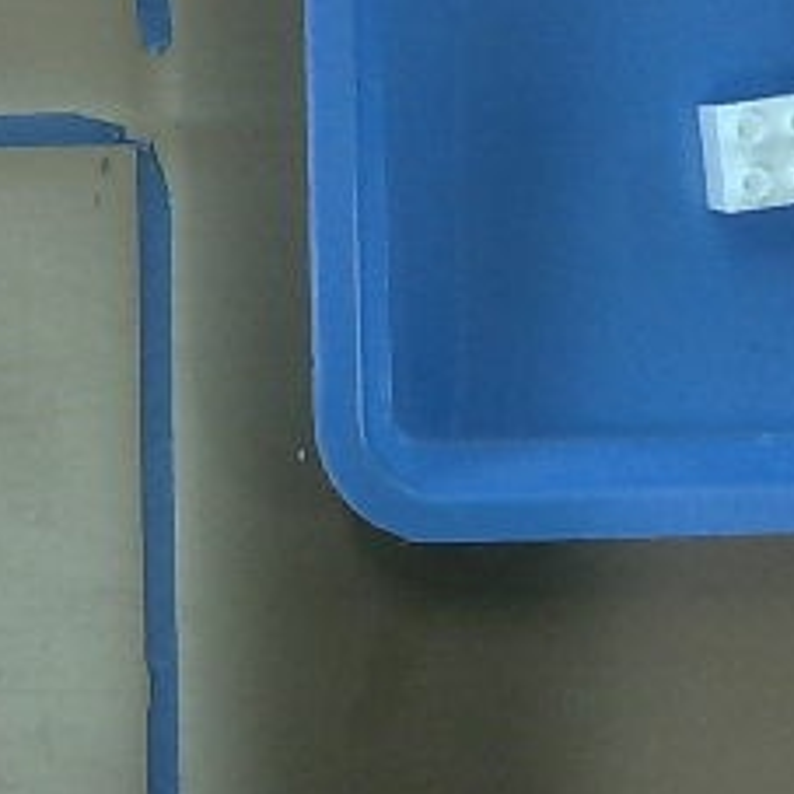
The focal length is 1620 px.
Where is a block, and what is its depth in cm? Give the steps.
Pixel: (767, 155)
Edge pixels: (759, 98), (772, 205)
Apparent size = sqrt((772 - 759)^2 + (205 - 98)^2) = 108 px
Actual size ≈ 3.2 cm
Depth = focal length * actual size / apparent size = 1620 * 3.2 / 108 = 48.0 cm
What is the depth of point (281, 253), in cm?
50.0
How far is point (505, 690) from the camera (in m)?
0.51
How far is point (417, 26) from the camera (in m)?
0.49
